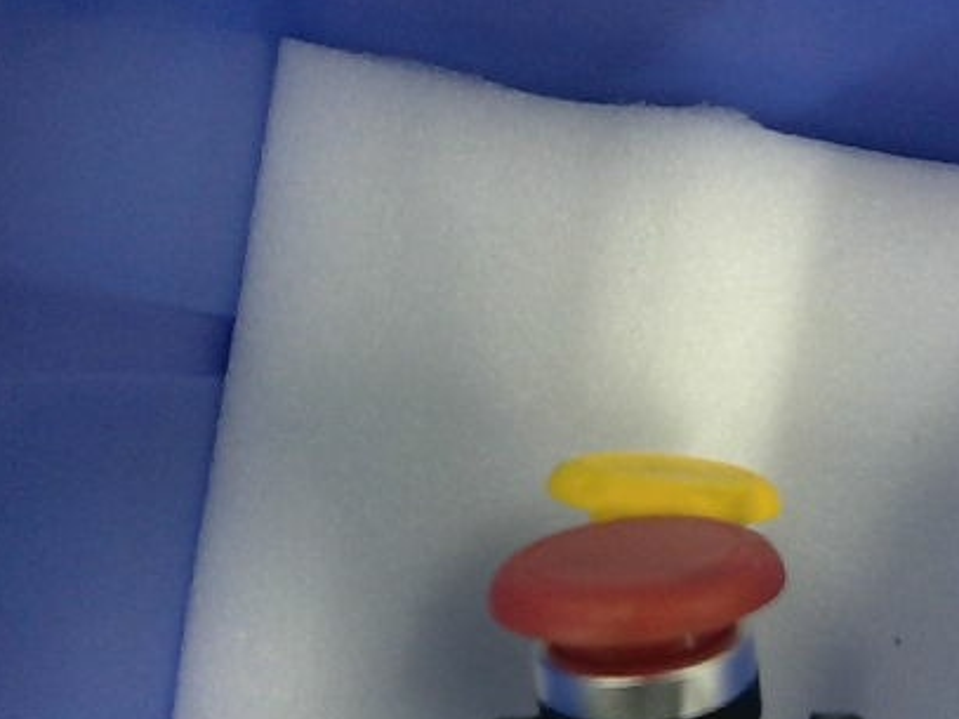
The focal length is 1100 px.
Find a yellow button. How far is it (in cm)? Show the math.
Position in the image: (618, 486)
Edges: (550, 484), (776, 491)
Size in pixels = √((776 − 550)² + (491 − 484)²) = 226 px
Real size ≈ 4.0 cm
Distance = focal length × real size / size in pixels = 1100 × 4.0 / 226 = 19.5 cm
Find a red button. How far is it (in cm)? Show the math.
Position in the image: (627, 597)
Edges: (493, 609), (782, 580)
Size in pixels = √((782 − 493)² + (609 − 580)²) = 290 px
Real size ≈ 4.3 cm
Distance = focal length × real size / size in pixels = 1100 × 4.3 / 290 = 16.3 cm
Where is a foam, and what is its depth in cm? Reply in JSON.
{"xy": [503, 281], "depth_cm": 20.6}
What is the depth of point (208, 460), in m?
0.205
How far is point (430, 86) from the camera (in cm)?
20.6
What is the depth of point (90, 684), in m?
0.169
